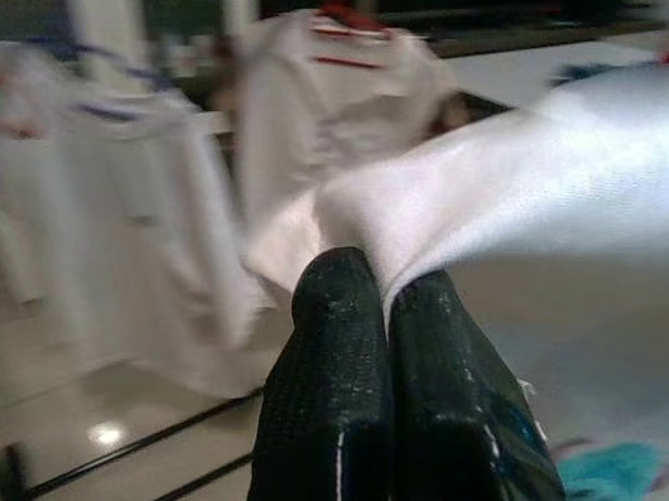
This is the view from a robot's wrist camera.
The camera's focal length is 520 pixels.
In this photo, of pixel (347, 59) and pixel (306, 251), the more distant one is pixel (347, 59).
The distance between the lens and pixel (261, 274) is 0.137 m.
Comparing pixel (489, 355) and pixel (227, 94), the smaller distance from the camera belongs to pixel (489, 355).
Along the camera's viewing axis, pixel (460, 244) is 0.087 m out.
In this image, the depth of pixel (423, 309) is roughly 0.073 m.
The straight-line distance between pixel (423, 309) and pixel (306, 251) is 0.041 m.
